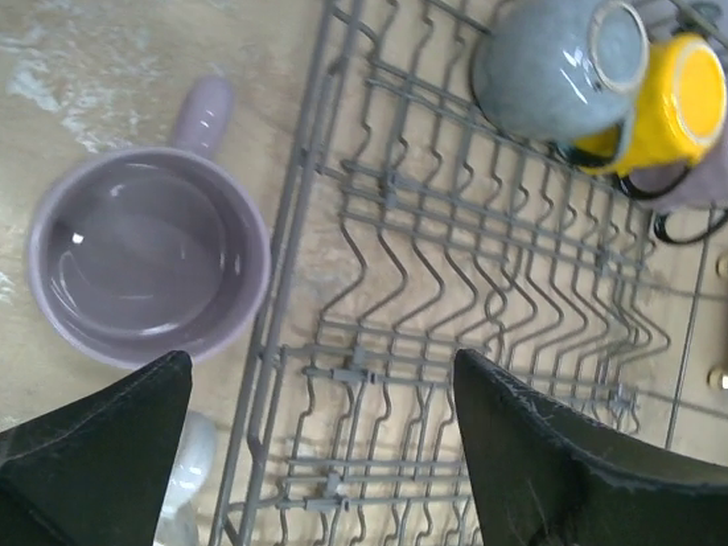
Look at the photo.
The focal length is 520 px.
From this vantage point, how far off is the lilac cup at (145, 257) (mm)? ~274mm.
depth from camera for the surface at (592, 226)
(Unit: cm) ~45.4cm.
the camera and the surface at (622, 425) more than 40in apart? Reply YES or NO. NO.
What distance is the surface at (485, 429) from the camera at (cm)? ~11.1cm.
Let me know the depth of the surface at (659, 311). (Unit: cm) ~51.7cm.
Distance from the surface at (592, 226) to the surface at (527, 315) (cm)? ~10.4cm.
